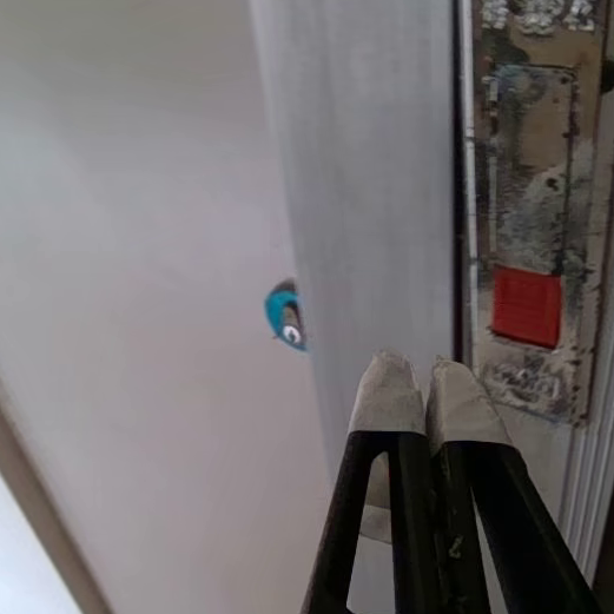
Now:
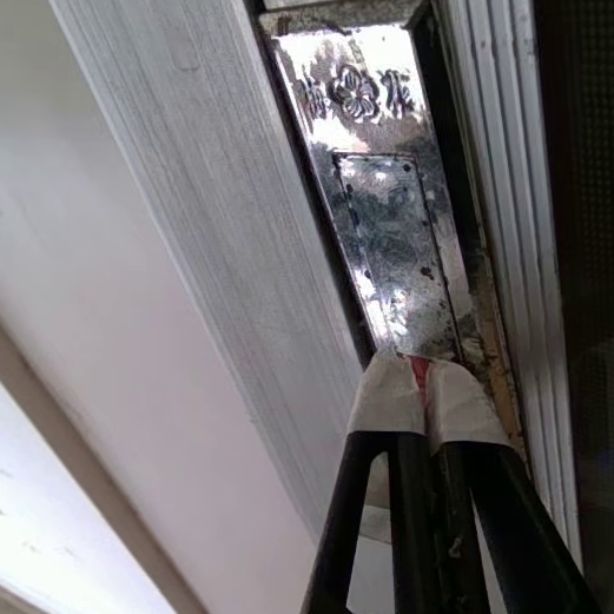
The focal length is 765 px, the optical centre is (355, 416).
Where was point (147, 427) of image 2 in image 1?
[74, 399]
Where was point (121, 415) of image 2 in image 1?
[47, 384]
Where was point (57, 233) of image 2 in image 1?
[11, 186]
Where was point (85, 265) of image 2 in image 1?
[36, 223]
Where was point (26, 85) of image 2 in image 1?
[7, 28]
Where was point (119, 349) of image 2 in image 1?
[58, 314]
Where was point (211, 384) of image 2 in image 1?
[153, 359]
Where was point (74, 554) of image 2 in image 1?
out of view
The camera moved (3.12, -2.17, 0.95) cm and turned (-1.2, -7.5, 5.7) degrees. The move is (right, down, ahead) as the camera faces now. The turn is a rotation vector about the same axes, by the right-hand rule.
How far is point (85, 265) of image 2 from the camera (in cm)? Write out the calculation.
In image 1: (36, 223)
Lens distortion: small
Without the rotation = (36, 223) rotated by (1.2, 7.5, -5.7) degrees = (129, 242)
Shift in x = 129 - 85 = 44 px
Pixels from centre = 129 - 355 = -226 px
Depth = (focal length * move right - pixels from centre * move ahead) / shift = (765 * 3.12 - (-226) * 0.95) / 44 = (2386.8 - (-214.7)) / 44 = 2601.5 / 44 = 59.1 cm
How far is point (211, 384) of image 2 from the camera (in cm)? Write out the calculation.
In image 1: (153, 359)
Lens distortion: small
Without the rotation = (153, 359) rotated by (1.2, 7.5, -5.7) degrees = (251, 360)
Shift in x = 251 - 211 = 40 px
Pixels from centre = 251 - 355 = -104 px
Depth = (focal length * move right - pixels from centre * move ahead) / shift = (765 * 3.12 - (-104) * 0.95) / 40 = (2386.8 - (-98.8)) / 40 = 2485.6 / 40 = 62.1 cm
